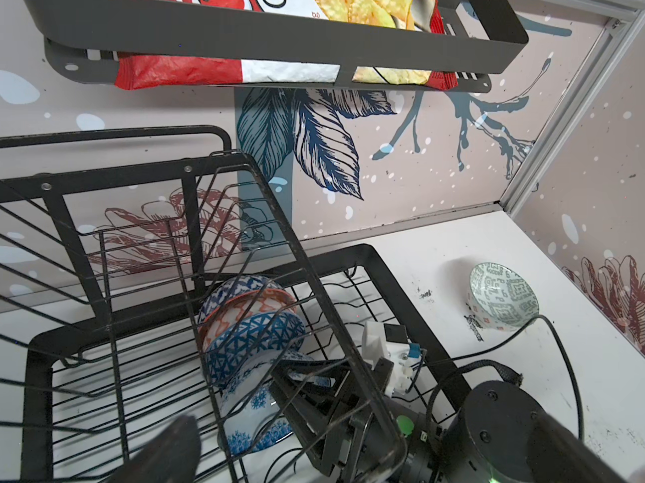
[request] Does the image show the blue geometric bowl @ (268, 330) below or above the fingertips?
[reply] The blue geometric bowl @ (268, 330) appears above the fingertips in the image.
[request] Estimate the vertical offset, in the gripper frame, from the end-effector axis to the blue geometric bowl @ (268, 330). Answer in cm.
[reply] It's 15.2 centimetres down.
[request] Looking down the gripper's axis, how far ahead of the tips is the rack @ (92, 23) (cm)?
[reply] Approximately 15.8 centimetres.
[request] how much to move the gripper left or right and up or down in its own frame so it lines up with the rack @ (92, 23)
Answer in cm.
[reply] Shift 14.7 centimetres left and 10.3 centimetres up.
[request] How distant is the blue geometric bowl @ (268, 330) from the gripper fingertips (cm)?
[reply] It measures 28.0 centimetres.
